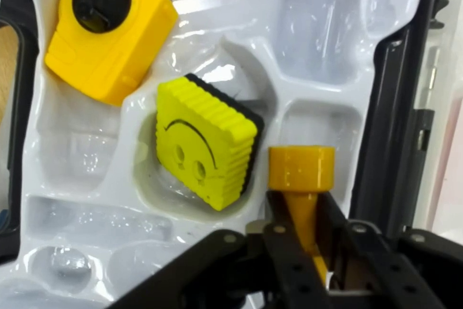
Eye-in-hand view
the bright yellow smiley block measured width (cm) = 5.2
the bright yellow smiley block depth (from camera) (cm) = 15.3
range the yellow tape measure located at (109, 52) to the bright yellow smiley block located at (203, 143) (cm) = 6.3
